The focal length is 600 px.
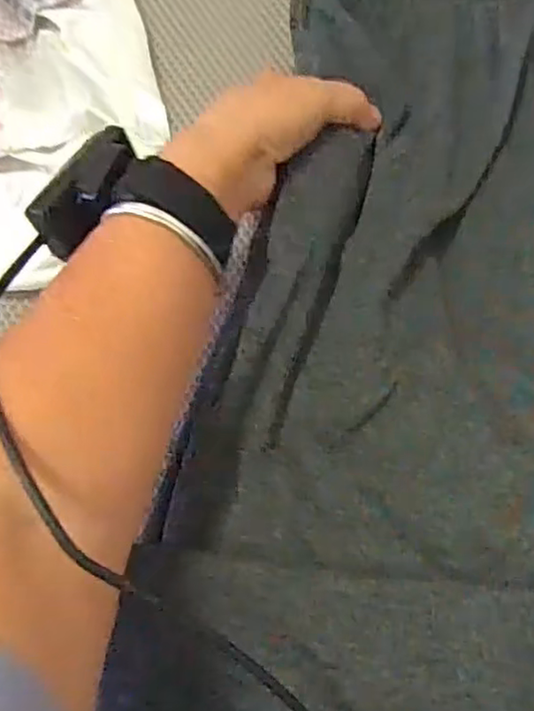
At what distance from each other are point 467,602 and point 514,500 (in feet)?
0.21

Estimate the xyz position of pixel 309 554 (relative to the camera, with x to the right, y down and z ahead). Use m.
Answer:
(0.024, 0.112, 0.314)

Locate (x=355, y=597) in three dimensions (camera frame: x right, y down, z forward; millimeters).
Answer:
(47, 131, 297)

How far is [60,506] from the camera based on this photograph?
240 millimetres

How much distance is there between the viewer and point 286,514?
1.070ft

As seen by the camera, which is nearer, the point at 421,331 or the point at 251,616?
the point at 251,616

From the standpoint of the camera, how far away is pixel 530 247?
37.7 cm

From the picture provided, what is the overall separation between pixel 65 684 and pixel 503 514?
0.750 ft

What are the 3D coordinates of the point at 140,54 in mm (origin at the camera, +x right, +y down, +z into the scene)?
(-81, -193, 481)

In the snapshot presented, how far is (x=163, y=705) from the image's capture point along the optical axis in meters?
0.28

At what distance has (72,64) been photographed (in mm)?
477

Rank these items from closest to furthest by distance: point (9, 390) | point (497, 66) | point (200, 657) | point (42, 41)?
point (9, 390) → point (200, 657) → point (497, 66) → point (42, 41)

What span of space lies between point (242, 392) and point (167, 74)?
0.26 m

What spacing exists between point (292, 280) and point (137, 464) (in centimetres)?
13.4

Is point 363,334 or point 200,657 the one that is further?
point 363,334

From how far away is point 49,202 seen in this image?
12.78 inches

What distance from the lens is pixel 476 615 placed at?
0.28 m

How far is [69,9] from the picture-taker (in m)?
0.51

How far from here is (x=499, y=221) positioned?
386 millimetres

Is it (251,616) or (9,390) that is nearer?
(9,390)

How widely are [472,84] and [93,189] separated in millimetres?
247

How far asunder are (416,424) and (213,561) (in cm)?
13.7

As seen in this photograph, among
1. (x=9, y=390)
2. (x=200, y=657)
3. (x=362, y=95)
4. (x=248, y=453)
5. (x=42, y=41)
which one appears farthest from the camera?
(x=42, y=41)
